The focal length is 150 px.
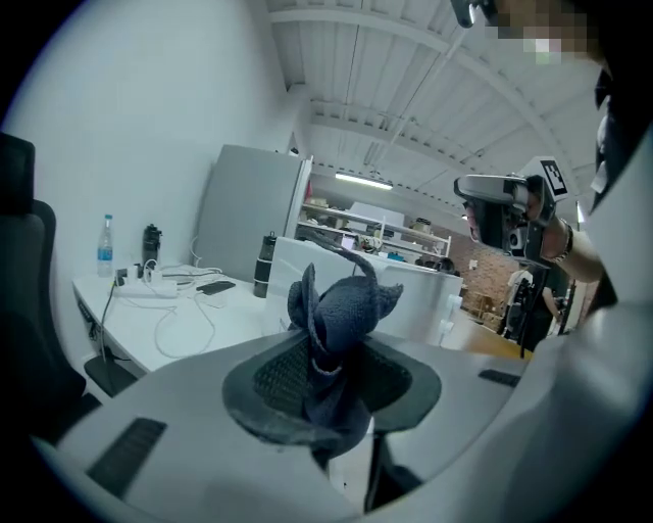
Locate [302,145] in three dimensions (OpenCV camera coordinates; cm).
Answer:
(-33.2, -150.8, 184.2)

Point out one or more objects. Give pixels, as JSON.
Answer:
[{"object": "microwave", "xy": [408, 297]}, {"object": "cloth", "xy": [342, 317]}]

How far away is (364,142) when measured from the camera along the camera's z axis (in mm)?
2256

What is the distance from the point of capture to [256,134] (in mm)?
1107

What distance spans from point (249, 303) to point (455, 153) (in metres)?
3.153

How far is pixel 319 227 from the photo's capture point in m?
3.408

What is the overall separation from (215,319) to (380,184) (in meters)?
3.217

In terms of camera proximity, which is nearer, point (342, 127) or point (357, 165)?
point (342, 127)

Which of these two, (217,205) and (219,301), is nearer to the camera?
(219,301)

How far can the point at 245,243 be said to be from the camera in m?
0.780

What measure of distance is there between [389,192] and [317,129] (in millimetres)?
2381

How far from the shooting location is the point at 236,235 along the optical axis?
0.766 meters

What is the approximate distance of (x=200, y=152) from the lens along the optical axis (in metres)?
0.639

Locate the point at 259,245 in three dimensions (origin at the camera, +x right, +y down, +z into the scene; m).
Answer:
(-0.364, -0.053, 0.796)

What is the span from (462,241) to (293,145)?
5780 mm

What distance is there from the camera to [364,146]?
237.6cm

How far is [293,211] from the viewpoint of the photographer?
813 mm
